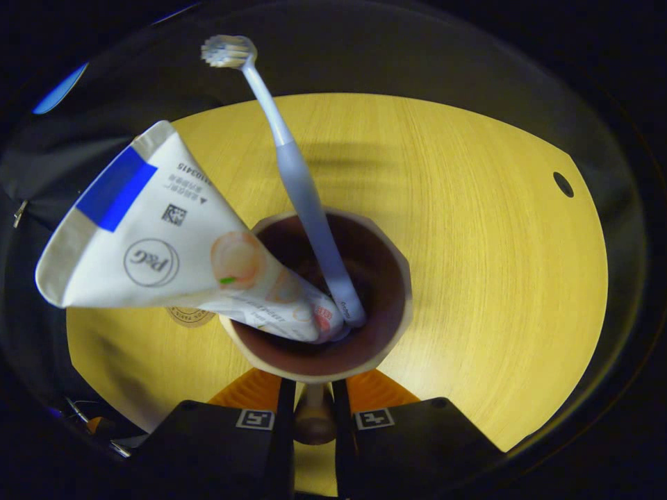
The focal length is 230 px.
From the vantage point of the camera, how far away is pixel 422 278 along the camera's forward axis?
0.661ft

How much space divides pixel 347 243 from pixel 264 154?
235mm

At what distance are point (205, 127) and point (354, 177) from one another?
325mm

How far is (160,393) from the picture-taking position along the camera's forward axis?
0.173 m

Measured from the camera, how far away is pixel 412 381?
170mm

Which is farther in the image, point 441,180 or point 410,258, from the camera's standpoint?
point 441,180

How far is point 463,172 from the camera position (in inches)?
9.15

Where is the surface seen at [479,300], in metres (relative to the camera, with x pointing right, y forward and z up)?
(0.149, 0.187, -0.055)

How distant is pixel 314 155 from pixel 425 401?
288mm

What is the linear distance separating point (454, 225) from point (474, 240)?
0.030 meters

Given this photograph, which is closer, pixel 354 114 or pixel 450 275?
pixel 450 275

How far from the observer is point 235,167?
26.8 cm

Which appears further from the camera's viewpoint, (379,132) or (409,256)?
(379,132)

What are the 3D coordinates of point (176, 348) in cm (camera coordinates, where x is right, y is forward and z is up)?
(-18.6, 19.6, -13.6)

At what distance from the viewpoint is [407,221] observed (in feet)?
0.721

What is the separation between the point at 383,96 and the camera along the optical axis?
29.1 centimetres

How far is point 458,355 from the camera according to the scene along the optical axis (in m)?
0.172

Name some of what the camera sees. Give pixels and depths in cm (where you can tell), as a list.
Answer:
- coaster [189,317]: 20.8 cm
- white toothpaste tube [142,243]
- pale toothbrush [297,177]
